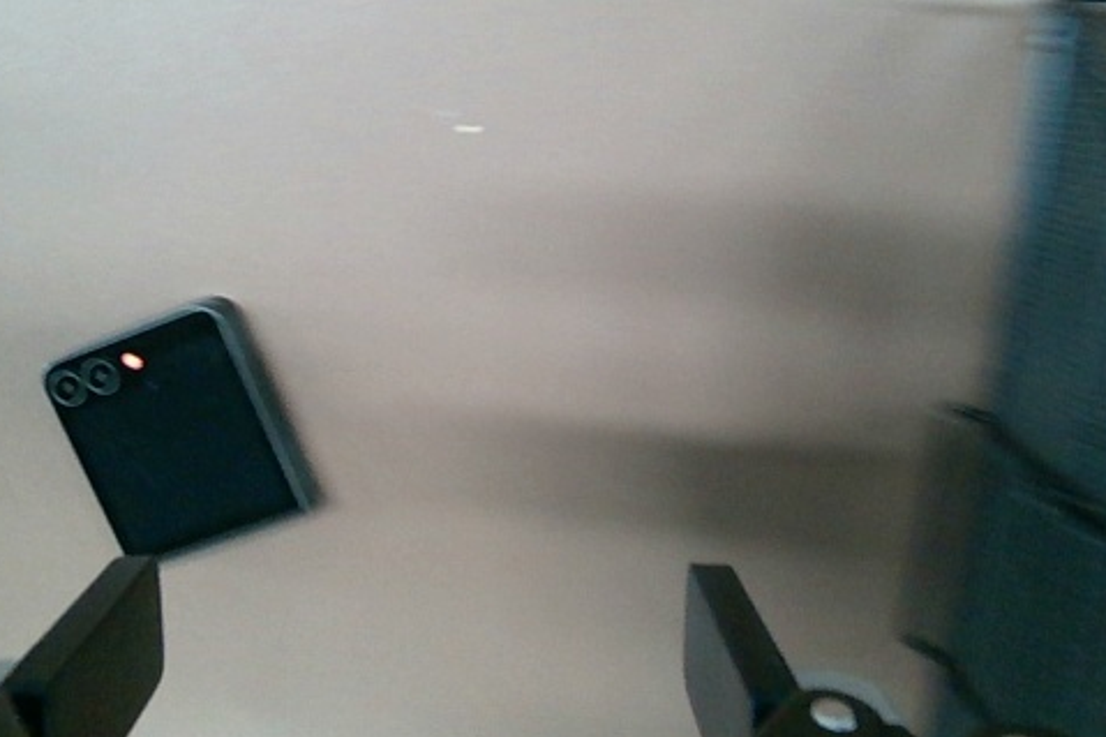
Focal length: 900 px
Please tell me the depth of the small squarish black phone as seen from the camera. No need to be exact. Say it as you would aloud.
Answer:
thirty-one centimetres
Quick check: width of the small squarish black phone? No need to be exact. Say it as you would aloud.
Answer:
seven centimetres
